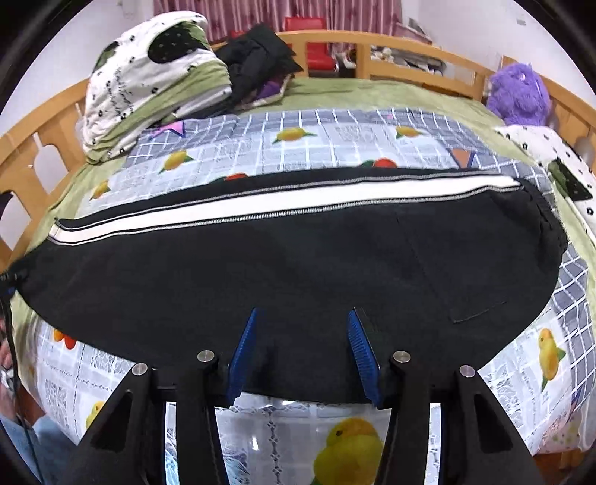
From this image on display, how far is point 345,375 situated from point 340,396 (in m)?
0.017

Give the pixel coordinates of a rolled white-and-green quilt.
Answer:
(148, 82)

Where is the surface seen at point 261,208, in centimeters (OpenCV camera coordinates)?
(-5.0, -5.6, 27.5)

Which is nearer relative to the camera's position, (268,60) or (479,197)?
(479,197)

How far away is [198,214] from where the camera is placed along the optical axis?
0.281m

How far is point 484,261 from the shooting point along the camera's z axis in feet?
0.643

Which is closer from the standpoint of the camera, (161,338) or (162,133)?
(161,338)

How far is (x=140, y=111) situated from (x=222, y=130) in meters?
0.319

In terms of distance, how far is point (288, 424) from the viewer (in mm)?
140

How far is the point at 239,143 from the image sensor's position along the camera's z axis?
39.7cm

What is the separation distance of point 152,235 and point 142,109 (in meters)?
0.533

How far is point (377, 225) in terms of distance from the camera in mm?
242

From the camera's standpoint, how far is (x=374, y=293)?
0.197 metres

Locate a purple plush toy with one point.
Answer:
[519,93]

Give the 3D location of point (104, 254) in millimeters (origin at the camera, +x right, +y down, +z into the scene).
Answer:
(-291, 1, 245)

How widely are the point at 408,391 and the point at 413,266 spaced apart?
0.553ft

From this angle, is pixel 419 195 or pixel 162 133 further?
pixel 162 133

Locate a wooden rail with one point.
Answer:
[409, 52]

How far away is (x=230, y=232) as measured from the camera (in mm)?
248

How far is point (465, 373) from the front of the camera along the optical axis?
2.52 inches

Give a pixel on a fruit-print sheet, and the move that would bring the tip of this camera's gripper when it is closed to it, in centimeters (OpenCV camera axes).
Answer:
[335,137], offset (6.0, -25.5, 25.9)
